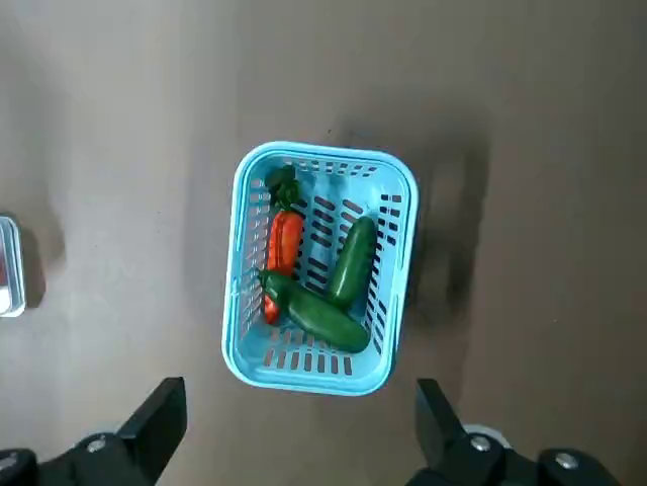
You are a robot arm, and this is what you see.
left shift needed to align gripper with the shopping basket near column 243, row 253?
yep

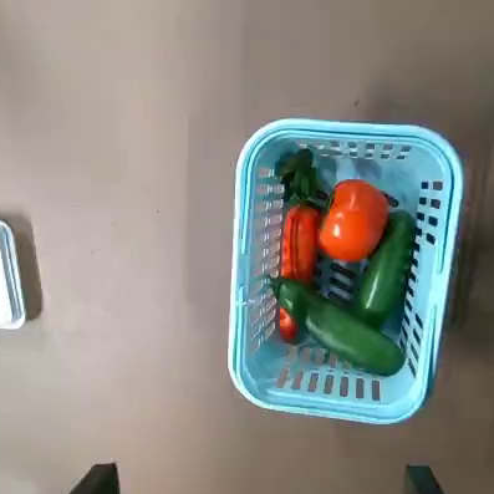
left shift needed to align gripper with the round orange-red tomato near column 352, row 219?
nope

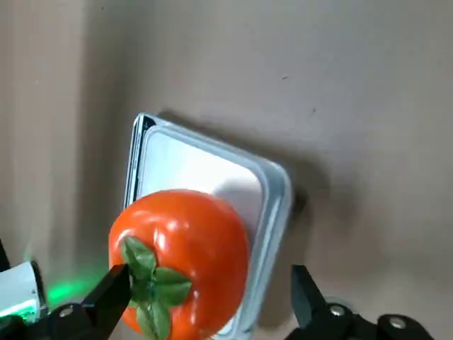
left shift needed to align gripper with the tomato near column 188, row 248?
yep

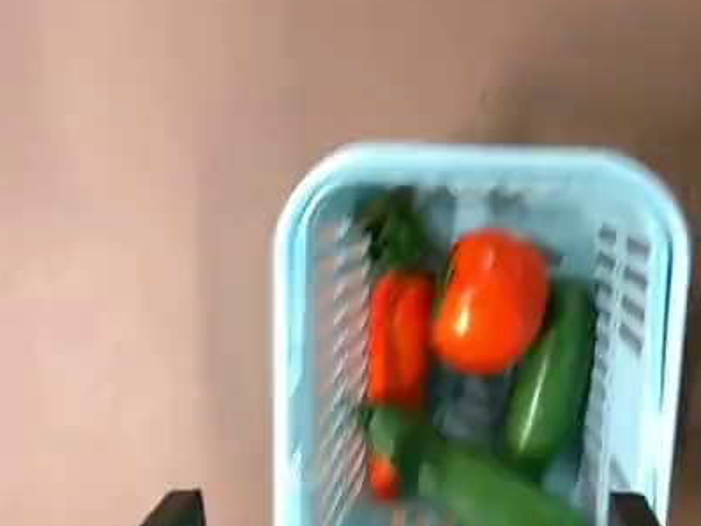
left shift needed to align gripper with the tomato near column 493, row 300?
nope

